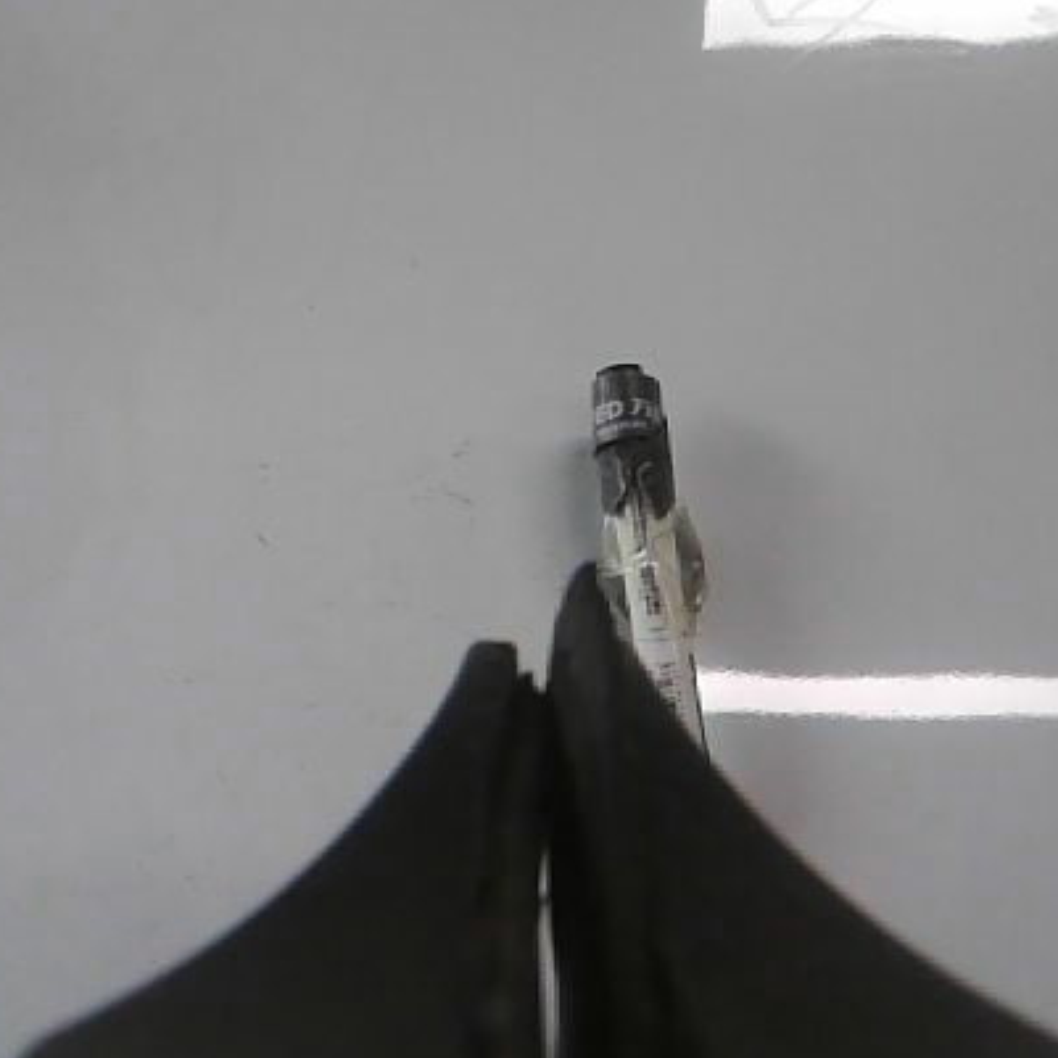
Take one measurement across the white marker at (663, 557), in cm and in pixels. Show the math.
True size ≈ 2.9 cm
Edges: (602, 561), (702, 555)
Size in pixels = √((702 − 602)² + (561 − 555)²) = 100 px
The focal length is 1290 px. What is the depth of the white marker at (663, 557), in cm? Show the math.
Depth = focal length × true size / size in pixels = 1290 × 2.9 / 100 = 37.4 cm
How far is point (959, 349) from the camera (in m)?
0.384
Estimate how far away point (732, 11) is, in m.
0.413
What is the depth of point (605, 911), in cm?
7.9
